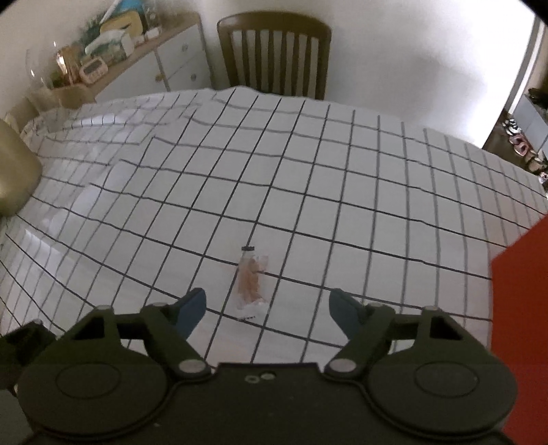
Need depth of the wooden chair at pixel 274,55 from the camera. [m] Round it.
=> The depth is 0.79 metres.
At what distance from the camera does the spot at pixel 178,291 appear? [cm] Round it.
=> 22 centimetres.
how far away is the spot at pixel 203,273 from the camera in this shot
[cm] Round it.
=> It's about 23 centimetres away.
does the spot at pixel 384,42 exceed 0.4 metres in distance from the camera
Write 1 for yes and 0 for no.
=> 1
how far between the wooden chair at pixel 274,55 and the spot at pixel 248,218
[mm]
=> Around 849 millimetres, point to point.
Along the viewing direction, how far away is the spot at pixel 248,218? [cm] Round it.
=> Maybe 25 centimetres.
